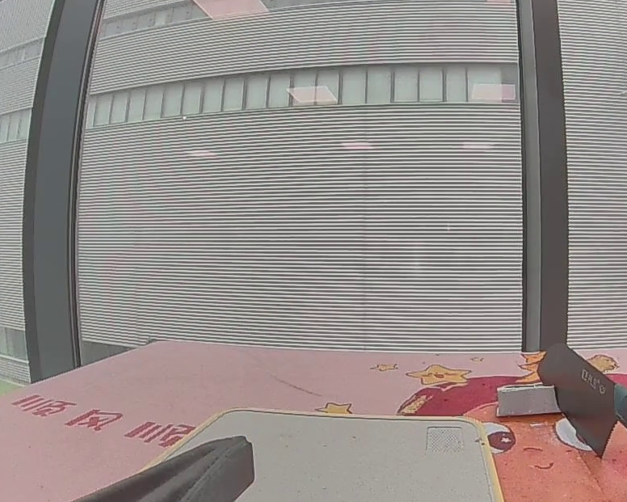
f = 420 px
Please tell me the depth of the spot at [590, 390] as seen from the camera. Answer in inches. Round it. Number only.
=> 11
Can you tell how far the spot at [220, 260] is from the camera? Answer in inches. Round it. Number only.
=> 47
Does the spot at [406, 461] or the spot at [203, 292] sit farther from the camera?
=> spot at [203, 292]
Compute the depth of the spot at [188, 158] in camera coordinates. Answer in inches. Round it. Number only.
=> 48
